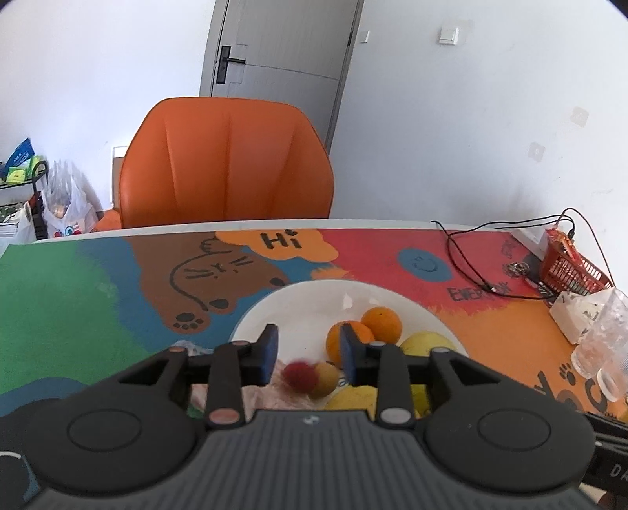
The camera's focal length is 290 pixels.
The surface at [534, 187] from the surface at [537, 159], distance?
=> My estimate is 0.089 meters.
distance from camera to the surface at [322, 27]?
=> Roughly 1.341 meters.
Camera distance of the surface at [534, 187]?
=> Close to 0.668 meters.
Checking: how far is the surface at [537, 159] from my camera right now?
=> Close to 0.639 meters.
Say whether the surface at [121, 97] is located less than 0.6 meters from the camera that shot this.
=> No.
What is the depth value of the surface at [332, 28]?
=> Somewhere near 1.362 meters.
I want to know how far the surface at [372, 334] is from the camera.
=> The surface at [372, 334] sits about 0.232 meters away.
